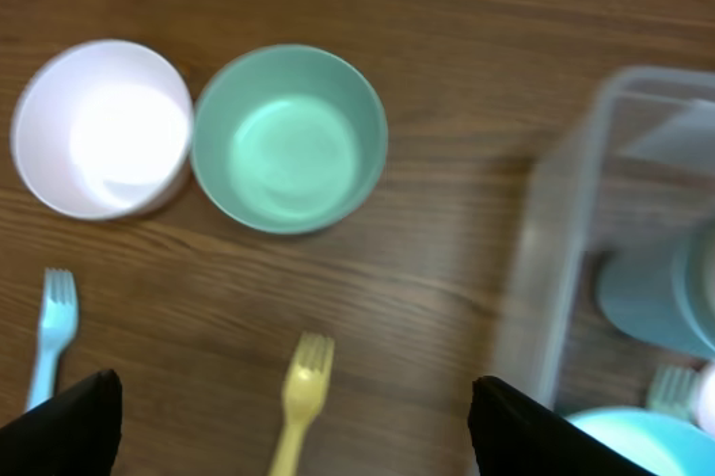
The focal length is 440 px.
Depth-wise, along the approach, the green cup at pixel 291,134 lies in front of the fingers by 10 inches.
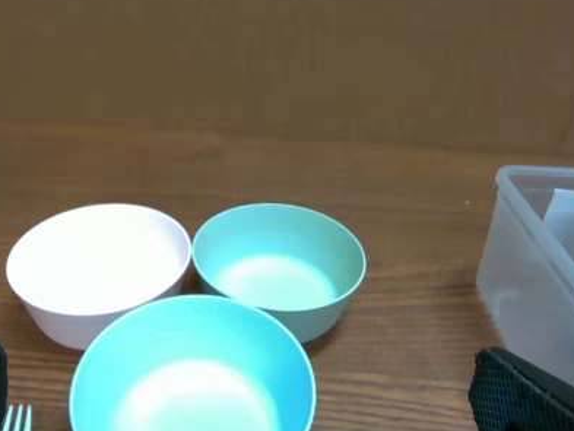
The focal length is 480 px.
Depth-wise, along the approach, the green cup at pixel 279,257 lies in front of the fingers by 10 inches.
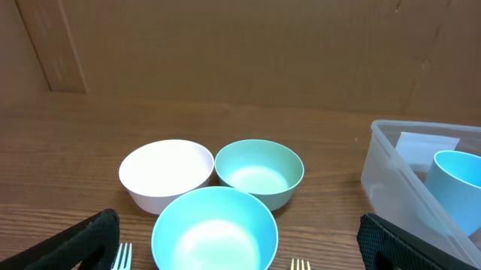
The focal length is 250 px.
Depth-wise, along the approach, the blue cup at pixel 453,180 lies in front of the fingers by 5 inches.
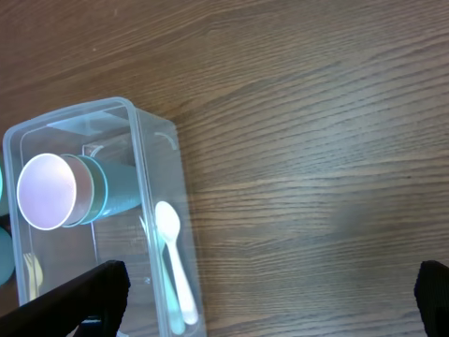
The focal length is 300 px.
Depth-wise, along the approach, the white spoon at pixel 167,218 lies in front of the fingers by 10 inches.
